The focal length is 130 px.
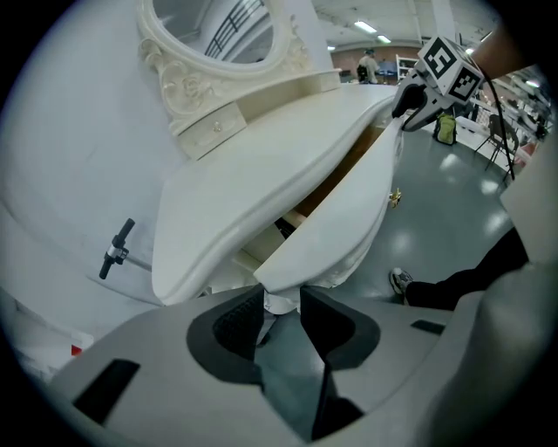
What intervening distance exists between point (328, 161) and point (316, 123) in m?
0.108

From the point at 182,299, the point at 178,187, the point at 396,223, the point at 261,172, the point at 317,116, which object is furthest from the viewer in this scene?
the point at 396,223

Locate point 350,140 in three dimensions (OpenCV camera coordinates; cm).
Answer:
(8.7, -10.1, 13.8)

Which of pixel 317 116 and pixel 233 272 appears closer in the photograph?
pixel 233 272

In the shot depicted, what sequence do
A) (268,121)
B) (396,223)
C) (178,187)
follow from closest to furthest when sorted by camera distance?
(178,187)
(268,121)
(396,223)

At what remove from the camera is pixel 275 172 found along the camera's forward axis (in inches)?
5.03

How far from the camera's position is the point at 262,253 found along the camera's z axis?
0.220m

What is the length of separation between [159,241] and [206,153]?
250 millimetres

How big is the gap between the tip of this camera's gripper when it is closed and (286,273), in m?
0.019

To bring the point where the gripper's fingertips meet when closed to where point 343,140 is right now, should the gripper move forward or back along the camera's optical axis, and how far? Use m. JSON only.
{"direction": "forward", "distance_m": 0.022}

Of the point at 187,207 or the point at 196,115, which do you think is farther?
the point at 196,115

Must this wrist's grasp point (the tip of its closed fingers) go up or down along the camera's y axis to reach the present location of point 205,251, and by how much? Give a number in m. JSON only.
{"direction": "up", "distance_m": 0.028}

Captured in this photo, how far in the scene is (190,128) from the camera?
23.0 centimetres

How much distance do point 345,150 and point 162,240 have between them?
25.1 centimetres

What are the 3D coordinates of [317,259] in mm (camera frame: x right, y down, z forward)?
(28, 30, 97)

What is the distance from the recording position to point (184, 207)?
0.159 metres

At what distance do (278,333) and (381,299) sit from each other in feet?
1.967

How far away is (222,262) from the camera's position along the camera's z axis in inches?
4.23

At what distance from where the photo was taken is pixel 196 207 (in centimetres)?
14.5

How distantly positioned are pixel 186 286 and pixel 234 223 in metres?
0.070

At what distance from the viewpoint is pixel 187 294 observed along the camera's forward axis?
0.091 metres

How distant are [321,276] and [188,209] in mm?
170

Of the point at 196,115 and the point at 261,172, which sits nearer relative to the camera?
the point at 261,172

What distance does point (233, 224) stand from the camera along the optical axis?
105 millimetres

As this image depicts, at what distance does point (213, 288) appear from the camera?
0.149m

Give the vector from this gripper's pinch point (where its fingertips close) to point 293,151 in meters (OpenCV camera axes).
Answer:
(0.006, -0.134, 0.032)

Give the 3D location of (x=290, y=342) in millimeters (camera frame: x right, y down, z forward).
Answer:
(52, 658, 560)
